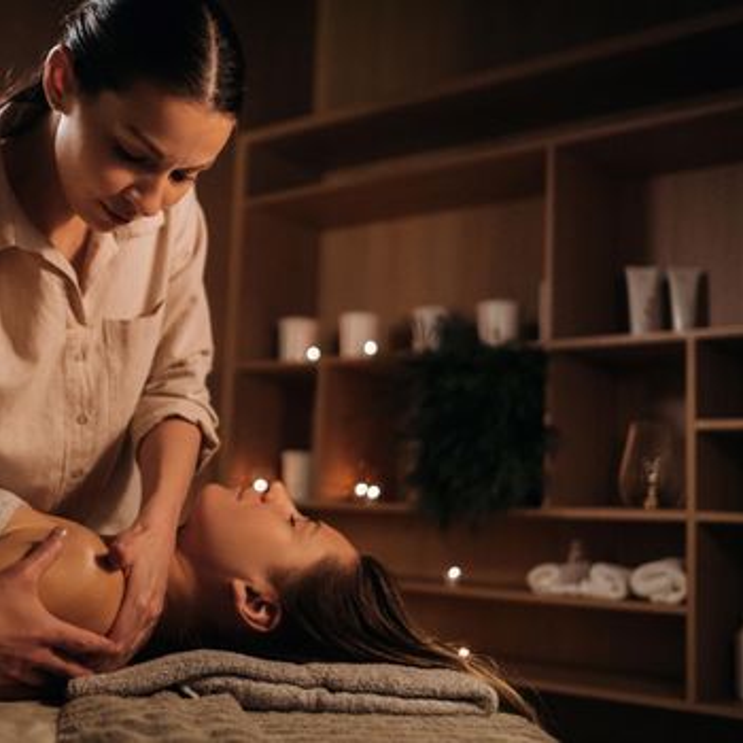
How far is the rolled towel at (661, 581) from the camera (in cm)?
259.6
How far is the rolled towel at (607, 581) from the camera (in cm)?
269.3
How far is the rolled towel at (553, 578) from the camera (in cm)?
280.7
